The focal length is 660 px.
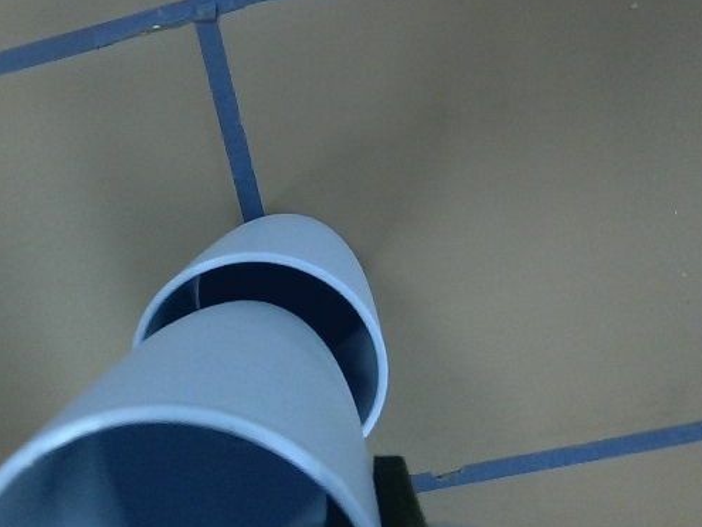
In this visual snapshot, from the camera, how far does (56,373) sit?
0.314 metres

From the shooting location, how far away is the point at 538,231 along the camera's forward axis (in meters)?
0.295

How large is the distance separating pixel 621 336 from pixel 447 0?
0.167 meters

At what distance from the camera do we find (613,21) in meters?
0.277

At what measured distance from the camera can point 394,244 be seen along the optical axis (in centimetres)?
29.7

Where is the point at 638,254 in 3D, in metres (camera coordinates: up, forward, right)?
(0.004, 0.296, 0.126)

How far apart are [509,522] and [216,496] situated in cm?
18.9

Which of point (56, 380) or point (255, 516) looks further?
point (56, 380)

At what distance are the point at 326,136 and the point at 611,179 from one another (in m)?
0.124

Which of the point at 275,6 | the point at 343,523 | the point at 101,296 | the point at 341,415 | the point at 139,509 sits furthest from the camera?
the point at 101,296

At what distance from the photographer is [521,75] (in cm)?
28.2

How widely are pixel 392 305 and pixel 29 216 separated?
0.567 feet

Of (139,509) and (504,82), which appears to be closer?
(139,509)

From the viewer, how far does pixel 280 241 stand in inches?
9.24

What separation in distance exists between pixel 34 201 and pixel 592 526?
30.5 centimetres

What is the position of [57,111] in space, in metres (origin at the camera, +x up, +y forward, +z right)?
(0.068, 0.289, -0.131)

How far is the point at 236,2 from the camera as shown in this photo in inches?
10.95

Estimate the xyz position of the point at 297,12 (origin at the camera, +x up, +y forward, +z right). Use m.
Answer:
(0.107, 0.278, -0.023)

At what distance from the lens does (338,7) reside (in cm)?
27.8

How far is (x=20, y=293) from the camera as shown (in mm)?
306

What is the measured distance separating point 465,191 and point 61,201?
0.183 meters

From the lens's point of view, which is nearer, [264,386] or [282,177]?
[264,386]

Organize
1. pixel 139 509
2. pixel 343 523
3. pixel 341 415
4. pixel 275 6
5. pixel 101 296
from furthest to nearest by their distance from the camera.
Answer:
pixel 101 296 > pixel 275 6 > pixel 139 509 > pixel 341 415 > pixel 343 523
